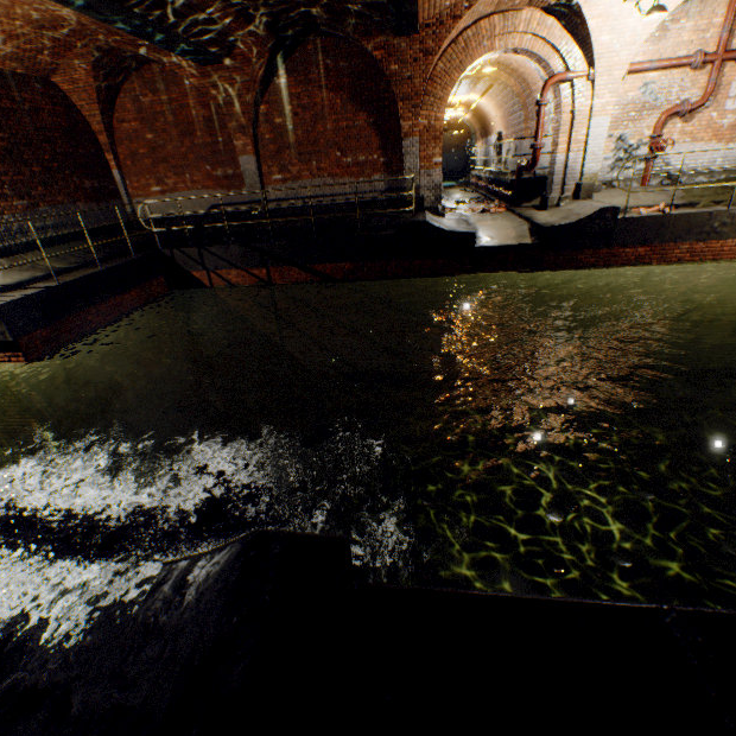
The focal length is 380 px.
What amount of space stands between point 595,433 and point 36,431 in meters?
13.5

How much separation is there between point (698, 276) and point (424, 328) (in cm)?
705

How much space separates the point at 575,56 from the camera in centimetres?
972

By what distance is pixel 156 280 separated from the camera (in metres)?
11.0

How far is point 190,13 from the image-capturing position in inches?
294

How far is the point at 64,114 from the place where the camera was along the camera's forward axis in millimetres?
10711

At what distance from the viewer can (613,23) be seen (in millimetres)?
8857

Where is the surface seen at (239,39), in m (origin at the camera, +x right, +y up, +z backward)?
(-3.12, 7.92, -9.21)

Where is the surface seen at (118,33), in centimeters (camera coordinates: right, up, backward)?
(-541, 721, -821)

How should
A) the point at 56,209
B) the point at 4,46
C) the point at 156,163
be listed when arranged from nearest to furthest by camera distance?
the point at 4,46, the point at 56,209, the point at 156,163

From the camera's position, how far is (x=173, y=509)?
884 cm

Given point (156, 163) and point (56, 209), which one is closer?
point (56, 209)

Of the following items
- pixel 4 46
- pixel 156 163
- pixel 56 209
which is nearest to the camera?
pixel 4 46

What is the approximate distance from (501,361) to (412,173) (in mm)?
6254

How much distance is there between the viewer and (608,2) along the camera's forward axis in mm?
8480

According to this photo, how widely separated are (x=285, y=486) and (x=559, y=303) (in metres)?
8.88

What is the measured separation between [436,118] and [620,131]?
4970 millimetres

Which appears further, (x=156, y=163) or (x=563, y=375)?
(x=156, y=163)

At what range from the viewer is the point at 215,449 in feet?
35.2

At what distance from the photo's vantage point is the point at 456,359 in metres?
11.7

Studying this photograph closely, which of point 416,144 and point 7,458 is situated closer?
point 7,458

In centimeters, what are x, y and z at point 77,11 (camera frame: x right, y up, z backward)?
(-478, 586, -624)

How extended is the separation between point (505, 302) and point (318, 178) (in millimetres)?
6853
